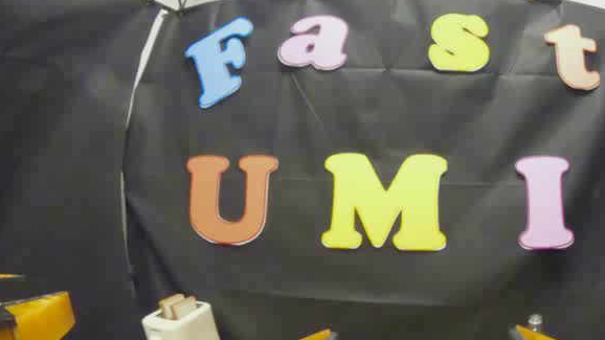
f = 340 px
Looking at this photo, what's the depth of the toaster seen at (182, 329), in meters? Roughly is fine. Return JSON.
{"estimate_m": 0.74}
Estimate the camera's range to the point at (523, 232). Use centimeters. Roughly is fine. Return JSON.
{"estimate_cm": 78}
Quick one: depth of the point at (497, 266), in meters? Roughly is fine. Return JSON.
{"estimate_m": 0.78}
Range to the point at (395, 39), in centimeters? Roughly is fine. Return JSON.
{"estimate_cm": 104}
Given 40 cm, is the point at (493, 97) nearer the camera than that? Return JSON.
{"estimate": false}
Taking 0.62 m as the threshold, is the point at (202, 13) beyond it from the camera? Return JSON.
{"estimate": true}
